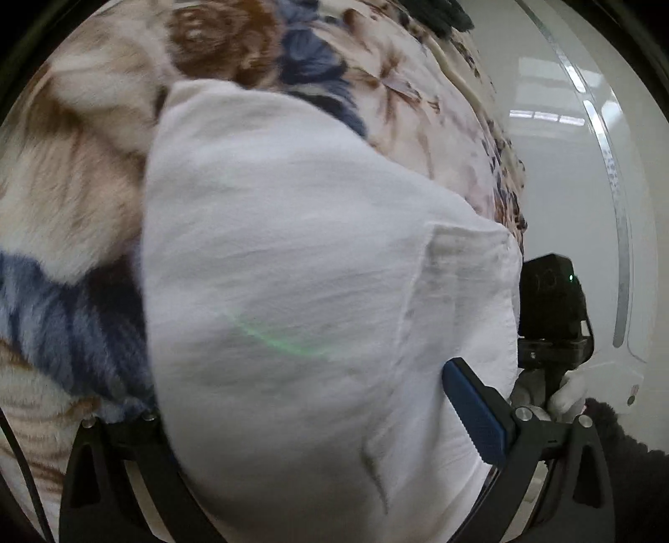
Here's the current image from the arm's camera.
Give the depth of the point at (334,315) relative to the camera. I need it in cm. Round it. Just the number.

7

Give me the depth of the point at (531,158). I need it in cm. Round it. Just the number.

201

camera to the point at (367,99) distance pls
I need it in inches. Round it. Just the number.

5

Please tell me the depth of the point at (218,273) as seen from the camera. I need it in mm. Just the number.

62

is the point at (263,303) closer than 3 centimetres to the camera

no

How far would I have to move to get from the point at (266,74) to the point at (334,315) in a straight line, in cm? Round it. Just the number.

12

